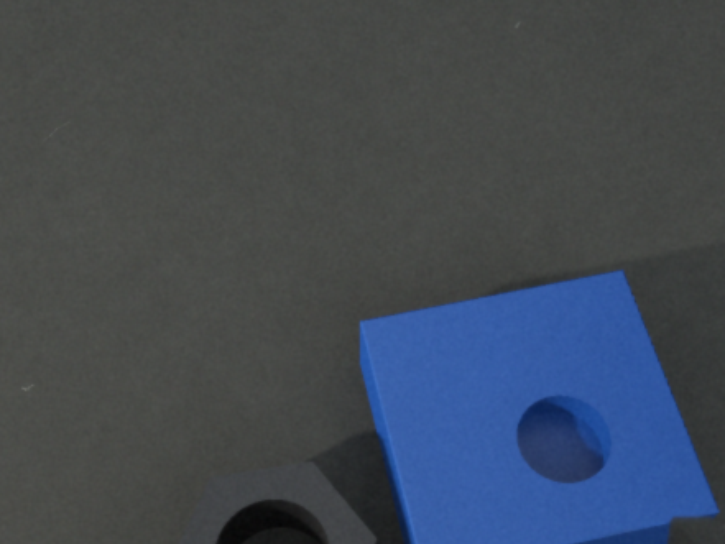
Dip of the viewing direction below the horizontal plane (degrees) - 59°
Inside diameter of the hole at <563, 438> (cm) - 2.0 centimetres
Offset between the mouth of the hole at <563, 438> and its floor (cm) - 0.9 centimetres
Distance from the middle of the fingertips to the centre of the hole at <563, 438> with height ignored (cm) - 7.9 centimetres
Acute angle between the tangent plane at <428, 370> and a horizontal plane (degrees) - 0°
